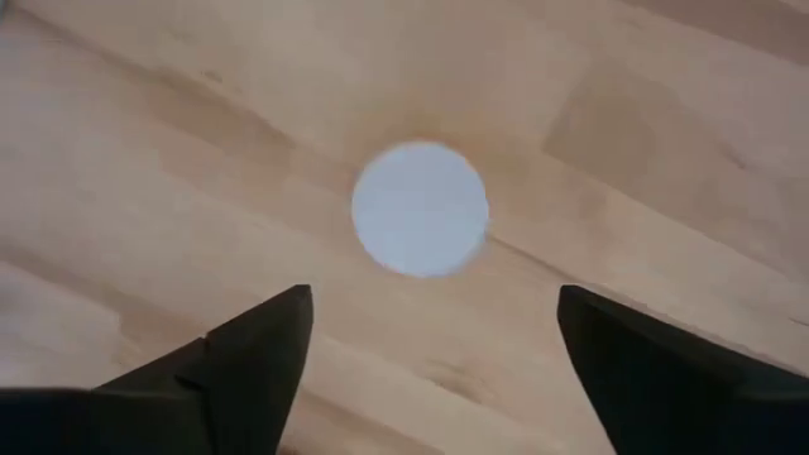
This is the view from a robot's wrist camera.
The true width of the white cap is 1.7 inches.
